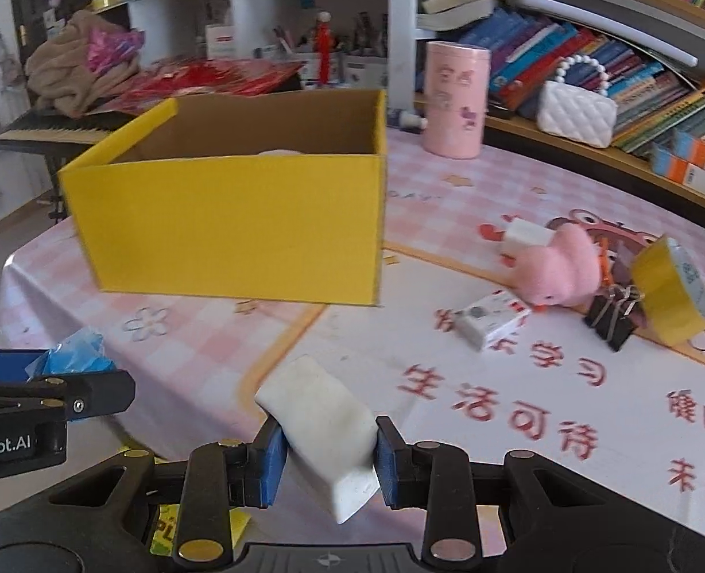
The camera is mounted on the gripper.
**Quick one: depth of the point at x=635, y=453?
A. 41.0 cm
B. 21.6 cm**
B.

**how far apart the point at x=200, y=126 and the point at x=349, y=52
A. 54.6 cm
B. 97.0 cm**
A.

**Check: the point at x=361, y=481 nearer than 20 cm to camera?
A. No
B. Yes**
B.

